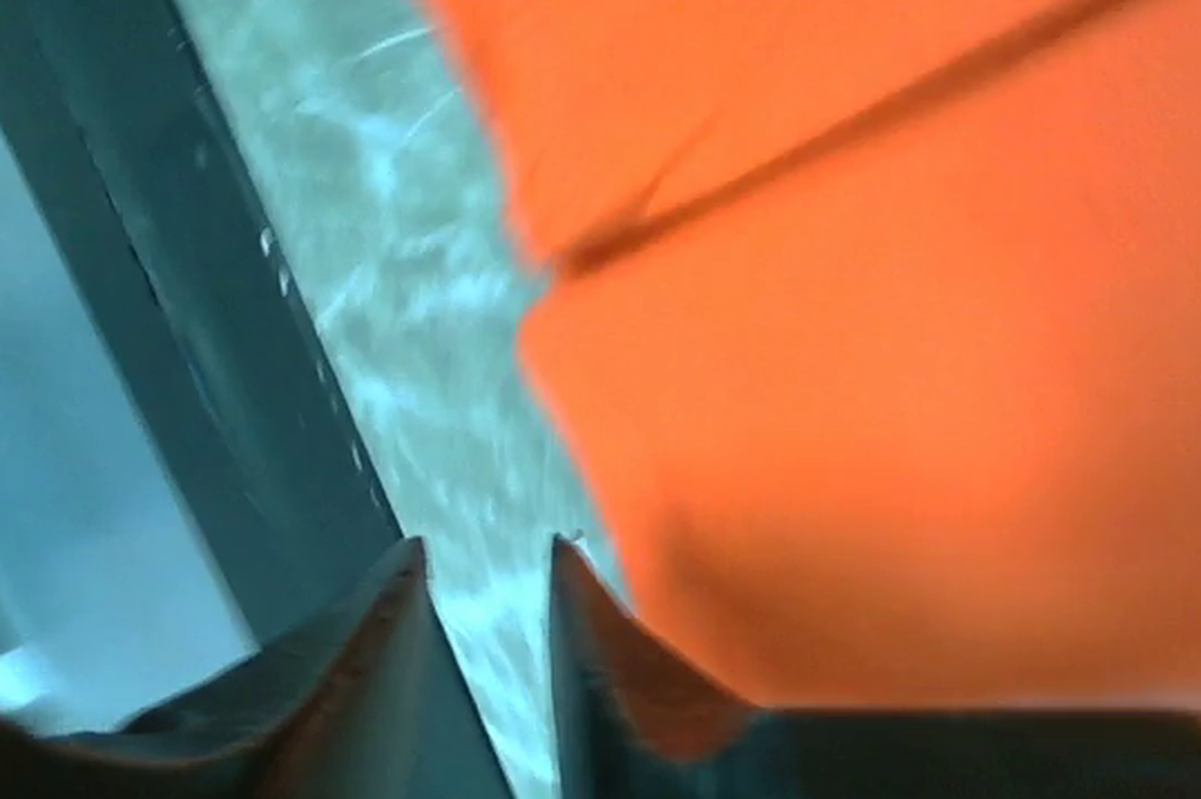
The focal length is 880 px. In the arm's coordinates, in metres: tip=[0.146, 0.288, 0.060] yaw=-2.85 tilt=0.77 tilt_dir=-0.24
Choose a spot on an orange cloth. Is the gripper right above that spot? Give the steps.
Orange cloth: pixel (862, 188)
Going straight down, the gripper lands at: (644, 452)
Gap right in the image ≈ 0.036 m
Gap up in the image ≈ 0.059 m
Image right, in the arm's axes = (cos(yaw), sin(yaw)) = (cos(-2.85), sin(-2.85)) = (-0.958, -0.287)
Image up, in the arm's axes = (-sin(yaw), cos(yaw)) = (0.287, -0.958)
Move = gap right × image right + gap up × image up = 0.036 × (-0.958, -0.287) + 0.059 × (0.287, -0.958) = (-0.018, -0.067) m
Goal = tip + move = (0.146, 0.288) + (-0.018, -0.067) = (0.128, 0.221) m
Distance to move = √((-0.018)² + (-0.067)²) = 0.069 m
Lined up (within 0.02 m)? 0.069 ≥ 0.02, so no
